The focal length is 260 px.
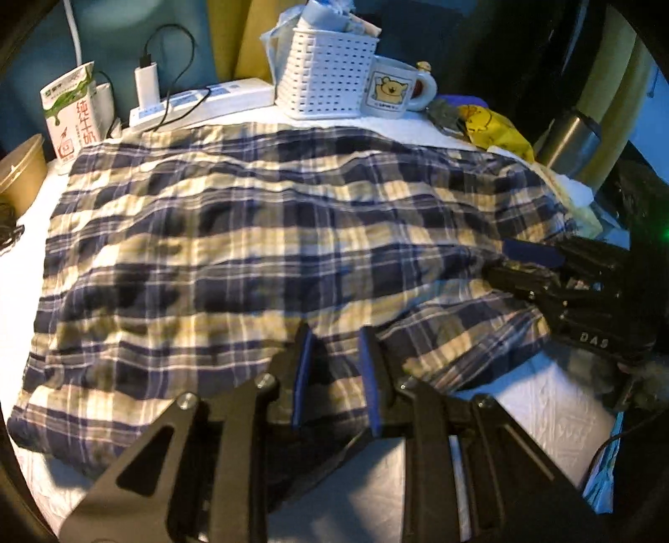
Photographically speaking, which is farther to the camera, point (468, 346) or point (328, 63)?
point (328, 63)

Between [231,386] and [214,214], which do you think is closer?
[231,386]

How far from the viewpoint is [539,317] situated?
12.4 cm

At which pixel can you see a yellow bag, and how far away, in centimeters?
[497,129], 26.4 centimeters

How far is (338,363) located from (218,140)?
18.7 cm

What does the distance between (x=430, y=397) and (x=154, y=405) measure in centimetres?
11.9

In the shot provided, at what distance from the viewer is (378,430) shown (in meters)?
0.066

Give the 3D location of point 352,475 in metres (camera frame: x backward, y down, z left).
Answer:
(-0.093, 0.097, -0.009)

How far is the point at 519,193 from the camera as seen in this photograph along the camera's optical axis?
185mm

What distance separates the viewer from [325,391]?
106mm

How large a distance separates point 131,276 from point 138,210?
48mm

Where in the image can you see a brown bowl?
(21, 171)

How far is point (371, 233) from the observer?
0.477ft

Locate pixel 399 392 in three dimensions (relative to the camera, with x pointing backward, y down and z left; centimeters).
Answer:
(-7.5, 4.0, -2.2)

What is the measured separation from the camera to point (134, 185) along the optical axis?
0.430 feet

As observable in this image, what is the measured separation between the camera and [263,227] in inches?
5.15

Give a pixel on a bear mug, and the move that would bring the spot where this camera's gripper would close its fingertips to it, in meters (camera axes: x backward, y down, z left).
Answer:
(397,90), offset (-0.140, -0.274, -0.087)

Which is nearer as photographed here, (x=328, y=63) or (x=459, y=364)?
(x=459, y=364)

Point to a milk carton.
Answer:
[70, 112]

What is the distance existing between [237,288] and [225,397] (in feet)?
0.172

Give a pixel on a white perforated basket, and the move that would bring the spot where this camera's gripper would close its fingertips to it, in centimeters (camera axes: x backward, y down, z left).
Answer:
[326,70], offset (-8.7, -25.3, 0.6)

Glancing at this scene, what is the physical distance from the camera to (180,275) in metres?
0.109
